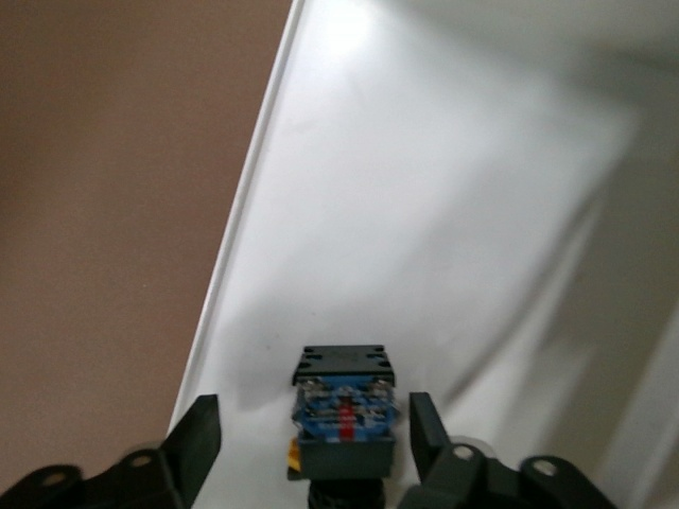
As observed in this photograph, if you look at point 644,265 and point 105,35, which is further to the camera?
point 105,35

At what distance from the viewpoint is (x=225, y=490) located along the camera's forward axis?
180mm

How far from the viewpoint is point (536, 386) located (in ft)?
0.546

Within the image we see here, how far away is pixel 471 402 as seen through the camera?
0.552 feet

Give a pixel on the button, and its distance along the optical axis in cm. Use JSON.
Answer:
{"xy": [343, 408], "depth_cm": 14.5}

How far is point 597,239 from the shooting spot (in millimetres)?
156

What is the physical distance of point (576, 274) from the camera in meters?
0.159

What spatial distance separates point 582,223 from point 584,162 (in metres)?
0.023

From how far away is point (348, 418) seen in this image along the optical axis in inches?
5.69

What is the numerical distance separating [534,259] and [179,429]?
0.455 ft

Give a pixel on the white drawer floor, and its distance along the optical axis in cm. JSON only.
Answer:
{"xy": [424, 212], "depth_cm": 15.7}

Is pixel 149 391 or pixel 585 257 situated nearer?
pixel 585 257

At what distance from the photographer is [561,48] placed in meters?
0.146

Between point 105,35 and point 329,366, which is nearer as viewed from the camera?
point 329,366

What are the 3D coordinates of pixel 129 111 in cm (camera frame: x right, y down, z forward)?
(-11.9, -8.1, 22.9)

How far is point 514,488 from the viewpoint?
0.101 meters

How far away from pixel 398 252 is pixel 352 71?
0.227ft

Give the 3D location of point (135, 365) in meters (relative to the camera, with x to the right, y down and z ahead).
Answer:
(-0.126, 0.067, 0.248)

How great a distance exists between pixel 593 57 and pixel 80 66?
25.0 centimetres
